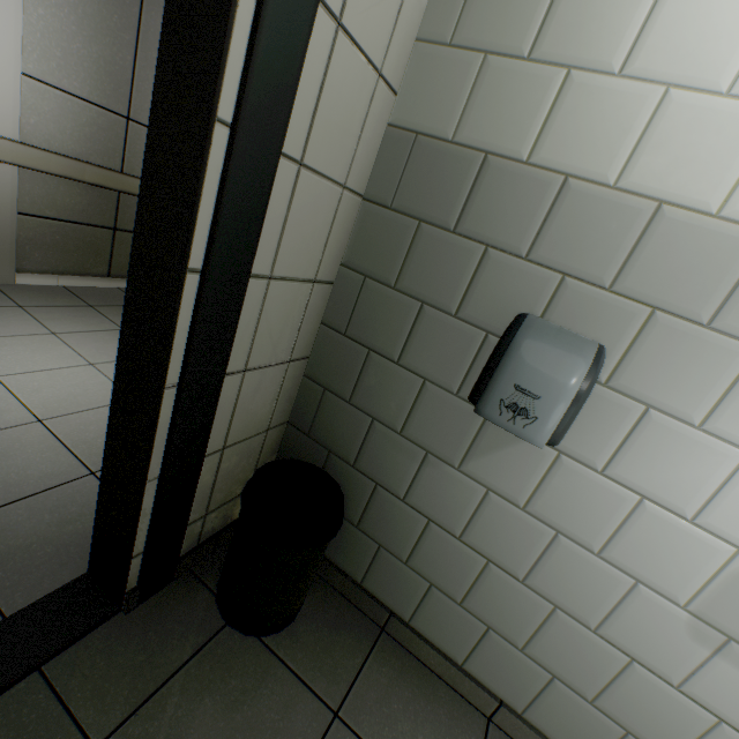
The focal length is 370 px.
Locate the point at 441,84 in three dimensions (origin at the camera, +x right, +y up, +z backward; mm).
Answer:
(231, 912, -1184)

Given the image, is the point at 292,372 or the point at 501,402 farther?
the point at 292,372

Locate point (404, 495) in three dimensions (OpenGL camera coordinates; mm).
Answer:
(141, -508, -1484)

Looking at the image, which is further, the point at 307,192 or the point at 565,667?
the point at 565,667

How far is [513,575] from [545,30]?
1721 millimetres

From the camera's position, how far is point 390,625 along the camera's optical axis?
1594 mm

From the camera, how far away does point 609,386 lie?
3.62ft

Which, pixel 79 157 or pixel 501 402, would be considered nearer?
pixel 501 402

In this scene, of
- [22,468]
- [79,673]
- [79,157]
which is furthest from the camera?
[79,157]

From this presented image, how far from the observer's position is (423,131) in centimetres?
123

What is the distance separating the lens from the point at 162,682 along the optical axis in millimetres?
1192

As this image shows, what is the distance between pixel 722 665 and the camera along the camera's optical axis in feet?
3.56

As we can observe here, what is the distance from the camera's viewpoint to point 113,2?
2.92 m

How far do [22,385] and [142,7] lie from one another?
3236mm

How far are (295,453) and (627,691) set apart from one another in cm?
146

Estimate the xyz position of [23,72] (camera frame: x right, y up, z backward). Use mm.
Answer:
(-2521, 2167, -2693)

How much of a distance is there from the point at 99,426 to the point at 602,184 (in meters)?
2.56

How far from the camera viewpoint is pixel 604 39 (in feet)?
3.23

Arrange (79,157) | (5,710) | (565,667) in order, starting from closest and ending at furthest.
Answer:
1. (5,710)
2. (565,667)
3. (79,157)

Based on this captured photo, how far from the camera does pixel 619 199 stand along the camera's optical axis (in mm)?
1023

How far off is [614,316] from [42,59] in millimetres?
4153

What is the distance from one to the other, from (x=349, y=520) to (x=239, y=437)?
0.61 m

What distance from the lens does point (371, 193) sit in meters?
1.35
